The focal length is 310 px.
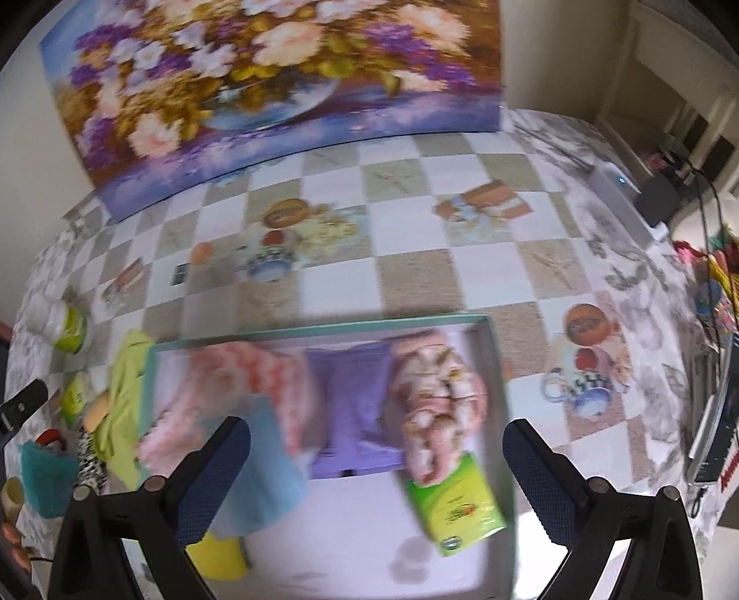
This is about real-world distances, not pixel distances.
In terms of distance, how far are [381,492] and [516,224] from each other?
0.265 meters

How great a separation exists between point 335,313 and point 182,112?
321 millimetres

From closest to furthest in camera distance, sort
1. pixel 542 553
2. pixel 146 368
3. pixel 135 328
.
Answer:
pixel 542 553 → pixel 146 368 → pixel 135 328

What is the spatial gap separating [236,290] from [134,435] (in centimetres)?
18.7

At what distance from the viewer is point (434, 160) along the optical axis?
1.016 feet

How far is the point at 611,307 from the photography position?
0.222 metres

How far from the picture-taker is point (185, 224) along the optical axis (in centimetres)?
32.1

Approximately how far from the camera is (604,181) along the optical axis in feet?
0.856

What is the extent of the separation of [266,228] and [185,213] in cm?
14.1

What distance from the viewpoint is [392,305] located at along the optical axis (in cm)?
24.5

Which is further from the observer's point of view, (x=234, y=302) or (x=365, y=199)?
(x=365, y=199)

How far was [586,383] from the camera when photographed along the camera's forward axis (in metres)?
0.199

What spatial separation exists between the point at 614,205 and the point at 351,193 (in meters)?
0.309

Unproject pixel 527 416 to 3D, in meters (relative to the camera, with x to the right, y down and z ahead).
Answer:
(0.120, 0.086, 0.196)

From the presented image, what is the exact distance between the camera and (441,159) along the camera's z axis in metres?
0.309

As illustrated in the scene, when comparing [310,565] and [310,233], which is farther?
[310,233]

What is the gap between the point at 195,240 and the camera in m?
0.305

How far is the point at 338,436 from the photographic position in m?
0.168

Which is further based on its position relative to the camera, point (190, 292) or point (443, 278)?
point (190, 292)

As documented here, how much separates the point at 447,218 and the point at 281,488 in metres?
0.263

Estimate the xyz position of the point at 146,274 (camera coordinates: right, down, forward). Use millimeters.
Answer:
(-273, -38, 299)

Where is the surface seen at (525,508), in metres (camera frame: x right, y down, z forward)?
(0.118, 0.153, 0.165)

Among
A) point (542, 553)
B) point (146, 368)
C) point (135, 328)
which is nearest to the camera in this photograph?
point (542, 553)
